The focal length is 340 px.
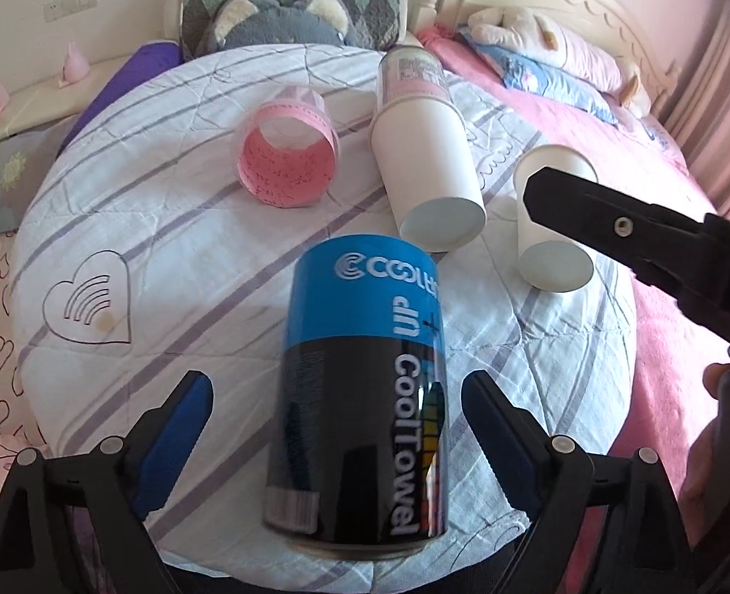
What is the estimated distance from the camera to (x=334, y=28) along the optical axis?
0.705 metres

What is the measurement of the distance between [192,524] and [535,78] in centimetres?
124.6

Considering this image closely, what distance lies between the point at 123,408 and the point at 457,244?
0.208m

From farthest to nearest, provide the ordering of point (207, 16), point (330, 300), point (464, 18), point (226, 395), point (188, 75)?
point (464, 18)
point (207, 16)
point (188, 75)
point (226, 395)
point (330, 300)

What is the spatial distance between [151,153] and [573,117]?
3.739 ft

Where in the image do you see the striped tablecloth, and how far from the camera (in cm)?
(150, 249), 16.8 cm

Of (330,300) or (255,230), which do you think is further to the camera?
(255,230)

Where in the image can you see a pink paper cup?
(287, 155)

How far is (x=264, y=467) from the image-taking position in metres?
0.128

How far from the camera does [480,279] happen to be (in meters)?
0.206

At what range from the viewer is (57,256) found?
5.85 inches

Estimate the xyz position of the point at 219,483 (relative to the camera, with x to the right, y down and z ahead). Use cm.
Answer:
(-6.0, 8.1, 12.0)

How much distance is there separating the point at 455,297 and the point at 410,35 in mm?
1143

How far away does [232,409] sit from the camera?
0.451 ft

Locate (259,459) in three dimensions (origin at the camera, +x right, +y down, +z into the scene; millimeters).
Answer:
(-44, 70, 129)

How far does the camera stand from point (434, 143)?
181 millimetres

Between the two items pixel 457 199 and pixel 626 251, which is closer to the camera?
pixel 626 251

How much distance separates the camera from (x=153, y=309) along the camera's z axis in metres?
0.151

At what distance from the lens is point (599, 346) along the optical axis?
195mm
